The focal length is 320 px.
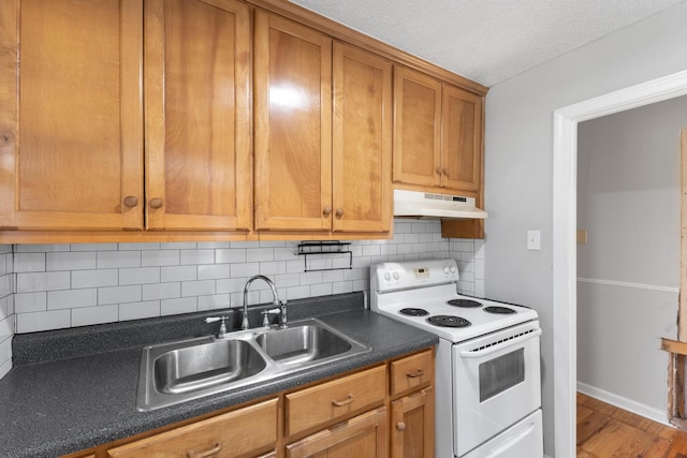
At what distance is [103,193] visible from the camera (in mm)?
1055

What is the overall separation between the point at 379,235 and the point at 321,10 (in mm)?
1095

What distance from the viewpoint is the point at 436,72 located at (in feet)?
6.18

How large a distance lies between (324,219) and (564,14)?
144 centimetres

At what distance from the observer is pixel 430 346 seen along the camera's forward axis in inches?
58.9

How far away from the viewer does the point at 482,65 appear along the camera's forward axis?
189 cm

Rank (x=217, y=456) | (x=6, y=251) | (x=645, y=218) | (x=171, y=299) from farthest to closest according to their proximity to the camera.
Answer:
(x=645, y=218) > (x=171, y=299) > (x=6, y=251) > (x=217, y=456)

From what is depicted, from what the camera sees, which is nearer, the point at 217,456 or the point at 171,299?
the point at 217,456

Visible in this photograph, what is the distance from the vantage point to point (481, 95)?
217 centimetres

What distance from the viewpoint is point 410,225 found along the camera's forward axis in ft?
7.45

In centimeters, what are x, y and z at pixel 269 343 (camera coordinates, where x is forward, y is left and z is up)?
(156, 36, -56)

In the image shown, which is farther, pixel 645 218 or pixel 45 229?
pixel 645 218

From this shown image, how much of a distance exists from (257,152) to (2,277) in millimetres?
984

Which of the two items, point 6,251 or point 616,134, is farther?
point 616,134

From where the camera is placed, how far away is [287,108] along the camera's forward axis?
1394 millimetres

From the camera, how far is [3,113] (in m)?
0.93

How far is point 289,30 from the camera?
1394mm

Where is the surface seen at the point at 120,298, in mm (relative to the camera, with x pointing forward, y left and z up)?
(1359, 956, -300)

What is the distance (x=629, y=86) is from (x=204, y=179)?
201cm

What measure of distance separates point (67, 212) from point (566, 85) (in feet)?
7.85

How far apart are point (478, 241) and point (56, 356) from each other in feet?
7.71

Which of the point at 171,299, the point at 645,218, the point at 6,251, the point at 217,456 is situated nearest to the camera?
the point at 217,456

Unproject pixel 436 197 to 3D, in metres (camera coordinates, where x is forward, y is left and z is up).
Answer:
(1.93, -0.57, 0.19)
